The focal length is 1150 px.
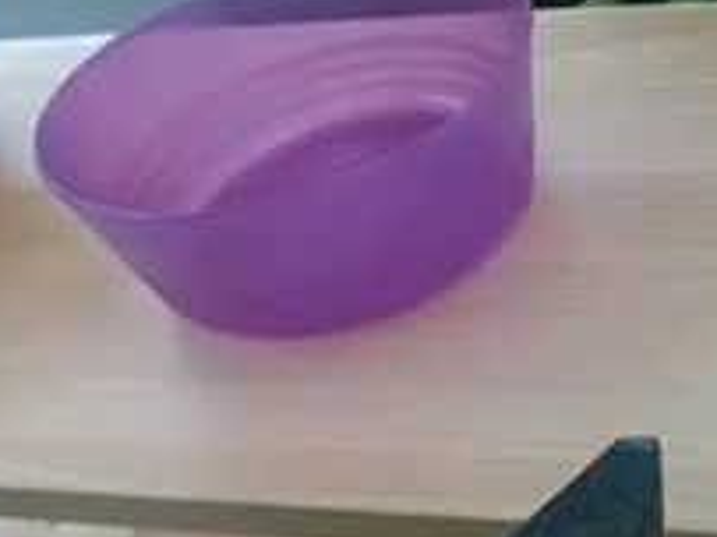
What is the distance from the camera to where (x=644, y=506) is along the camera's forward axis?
0.280 feet

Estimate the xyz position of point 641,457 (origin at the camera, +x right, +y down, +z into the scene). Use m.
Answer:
(0.024, 0.017, 0.098)

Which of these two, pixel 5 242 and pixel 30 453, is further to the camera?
pixel 5 242

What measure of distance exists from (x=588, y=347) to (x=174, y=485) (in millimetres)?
89

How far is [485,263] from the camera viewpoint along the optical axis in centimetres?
27.3

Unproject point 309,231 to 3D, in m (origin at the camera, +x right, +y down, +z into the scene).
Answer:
(-0.009, -0.008, 0.248)

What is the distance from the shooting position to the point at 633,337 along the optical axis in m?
0.238

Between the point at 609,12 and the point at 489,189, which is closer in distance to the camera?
the point at 489,189

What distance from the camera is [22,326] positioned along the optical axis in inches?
12.24

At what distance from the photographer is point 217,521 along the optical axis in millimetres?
245

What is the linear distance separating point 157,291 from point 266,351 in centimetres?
3.0

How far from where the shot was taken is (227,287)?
26.4 centimetres

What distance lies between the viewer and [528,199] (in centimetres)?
28.3

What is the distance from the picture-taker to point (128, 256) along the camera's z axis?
10.65 inches

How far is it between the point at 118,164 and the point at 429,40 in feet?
0.275

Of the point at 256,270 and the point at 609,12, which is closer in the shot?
the point at 256,270

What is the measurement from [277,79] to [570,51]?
84 mm

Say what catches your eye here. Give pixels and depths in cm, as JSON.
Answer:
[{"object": "purple bowl", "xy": [294, 132], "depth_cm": 33.5}, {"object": "shelf", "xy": [570, 312], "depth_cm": 25.0}]
